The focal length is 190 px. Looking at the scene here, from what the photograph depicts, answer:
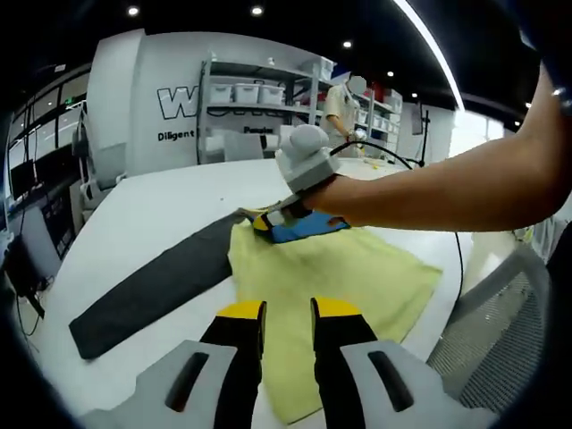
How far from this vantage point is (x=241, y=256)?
300 millimetres

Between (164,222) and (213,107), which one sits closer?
(164,222)

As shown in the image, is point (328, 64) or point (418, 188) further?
point (328, 64)

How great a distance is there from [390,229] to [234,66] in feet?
8.042

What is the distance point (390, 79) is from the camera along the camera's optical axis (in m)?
3.541

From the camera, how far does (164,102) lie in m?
1.744

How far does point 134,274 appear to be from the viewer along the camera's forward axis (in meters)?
0.227

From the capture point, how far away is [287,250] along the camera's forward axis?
1.103 feet

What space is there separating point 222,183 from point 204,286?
51.5 centimetres

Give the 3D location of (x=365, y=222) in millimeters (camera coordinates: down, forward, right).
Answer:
(10, 219, 91)

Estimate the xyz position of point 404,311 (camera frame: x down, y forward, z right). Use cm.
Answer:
(14.1, 21.2, 16.6)

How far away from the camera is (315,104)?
236.1 centimetres

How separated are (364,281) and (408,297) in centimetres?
8.3

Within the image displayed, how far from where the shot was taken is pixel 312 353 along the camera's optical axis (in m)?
0.166

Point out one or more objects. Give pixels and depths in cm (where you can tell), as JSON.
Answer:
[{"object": "black cable", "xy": [461, 261]}, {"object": "white table", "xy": [161, 205], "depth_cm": 47.7}, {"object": "yellow garment", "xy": [332, 277], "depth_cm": 28.3}, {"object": "mesh chair", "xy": [500, 340]}, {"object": "person", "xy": [339, 107], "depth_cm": 149.2}, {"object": "dark grey template", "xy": [147, 291], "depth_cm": 20.7}]

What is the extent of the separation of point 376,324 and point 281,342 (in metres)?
0.124

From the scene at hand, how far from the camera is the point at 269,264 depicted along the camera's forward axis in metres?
0.299
